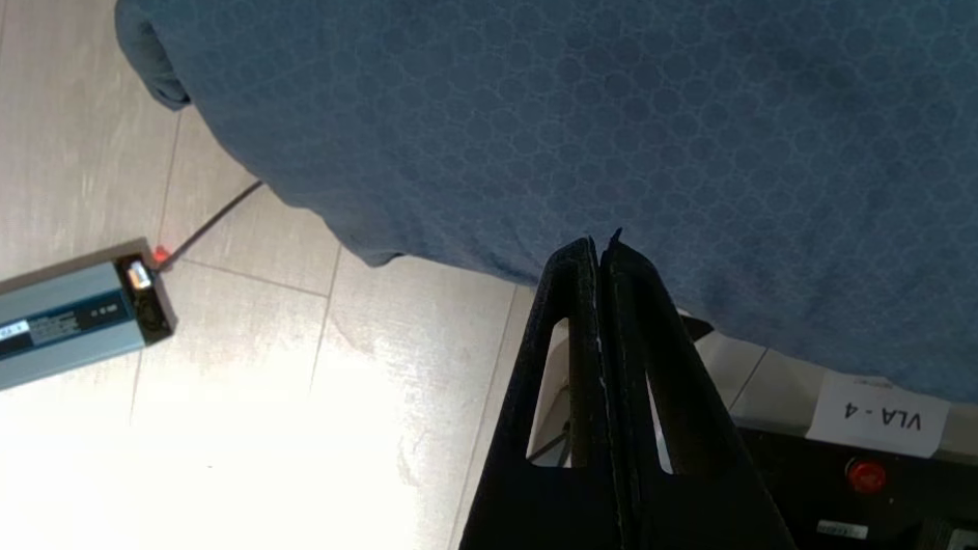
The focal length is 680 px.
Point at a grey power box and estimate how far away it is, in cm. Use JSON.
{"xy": [83, 317], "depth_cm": 71.7}
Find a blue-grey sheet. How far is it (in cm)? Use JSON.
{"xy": [862, 97], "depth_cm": 16.7}
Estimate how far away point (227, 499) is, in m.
0.786
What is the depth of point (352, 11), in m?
0.178
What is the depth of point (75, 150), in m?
0.712
